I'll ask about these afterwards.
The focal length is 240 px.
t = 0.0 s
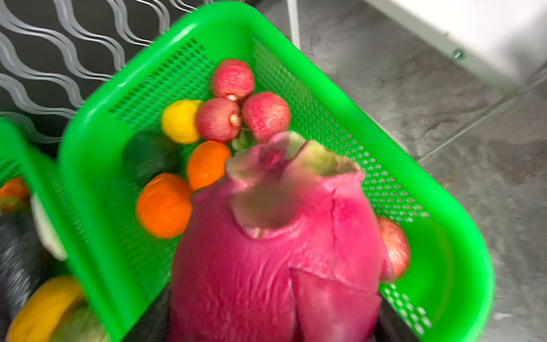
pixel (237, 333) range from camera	7 cm
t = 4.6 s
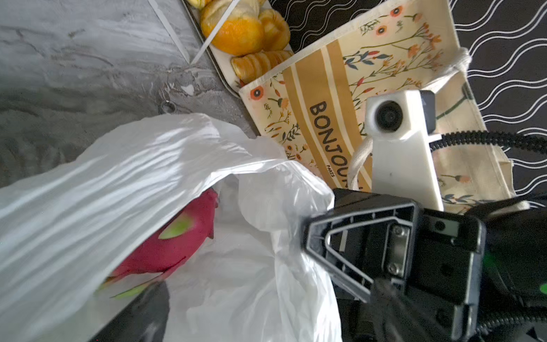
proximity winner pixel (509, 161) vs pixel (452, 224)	Pixel (452, 224)
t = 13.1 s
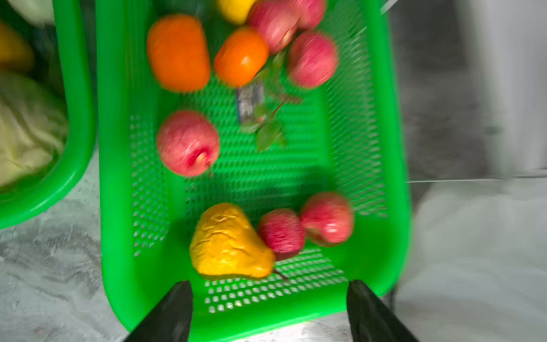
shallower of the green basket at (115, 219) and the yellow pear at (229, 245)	The green basket
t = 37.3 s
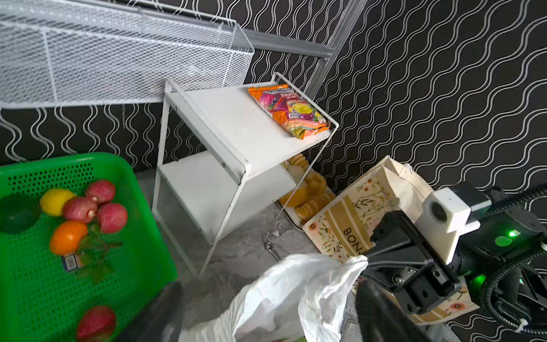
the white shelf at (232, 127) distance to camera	40 cm
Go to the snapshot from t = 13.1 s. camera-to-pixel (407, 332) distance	6 cm
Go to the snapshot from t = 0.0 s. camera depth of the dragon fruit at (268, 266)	7 cm
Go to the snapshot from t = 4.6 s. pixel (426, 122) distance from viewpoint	17 cm
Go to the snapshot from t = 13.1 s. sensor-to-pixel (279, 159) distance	30 cm
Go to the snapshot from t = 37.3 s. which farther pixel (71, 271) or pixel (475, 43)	Pixel (475, 43)
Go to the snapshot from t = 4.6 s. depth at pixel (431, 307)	14 cm
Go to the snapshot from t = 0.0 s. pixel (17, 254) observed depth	27 cm
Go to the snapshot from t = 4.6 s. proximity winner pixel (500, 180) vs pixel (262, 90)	Pixel (500, 180)
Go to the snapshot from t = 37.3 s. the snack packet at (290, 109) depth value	46 cm
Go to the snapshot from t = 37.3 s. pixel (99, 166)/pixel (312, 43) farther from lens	Pixel (312, 43)
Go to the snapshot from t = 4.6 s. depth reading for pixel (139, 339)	7 cm
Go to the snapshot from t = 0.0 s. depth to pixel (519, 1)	14 cm
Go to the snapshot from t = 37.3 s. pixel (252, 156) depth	37 cm
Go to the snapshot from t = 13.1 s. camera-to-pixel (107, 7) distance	17 cm
